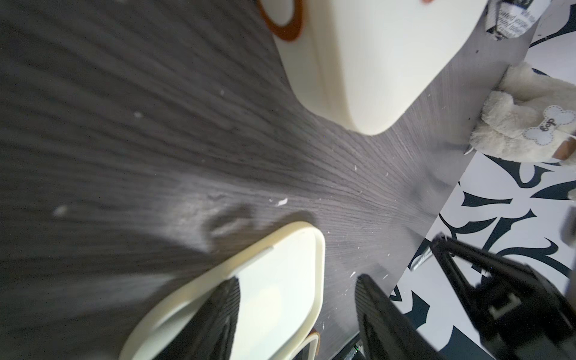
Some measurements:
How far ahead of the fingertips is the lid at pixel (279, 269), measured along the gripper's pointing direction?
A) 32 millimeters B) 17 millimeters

B) 17 millimeters

